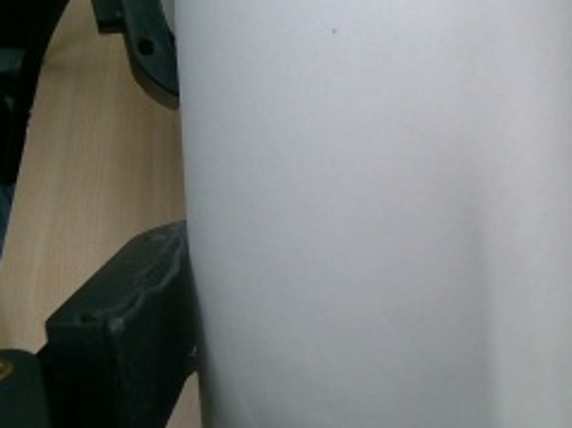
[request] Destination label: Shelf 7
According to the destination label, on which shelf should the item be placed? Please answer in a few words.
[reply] Shelf 7
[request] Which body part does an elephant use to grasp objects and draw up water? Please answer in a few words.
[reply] Its trunk
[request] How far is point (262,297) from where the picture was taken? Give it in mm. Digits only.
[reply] 69
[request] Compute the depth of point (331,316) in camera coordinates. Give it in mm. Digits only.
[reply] 65
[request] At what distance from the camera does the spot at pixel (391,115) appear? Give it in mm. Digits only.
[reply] 63
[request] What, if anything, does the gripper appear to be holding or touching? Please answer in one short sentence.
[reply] The gripper appears to be touching a large, smooth, pale grey object.
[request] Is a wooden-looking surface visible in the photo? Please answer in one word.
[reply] Yes
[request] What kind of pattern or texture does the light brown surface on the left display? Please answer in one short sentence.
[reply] The surface displays a fine wood-grain pattern.
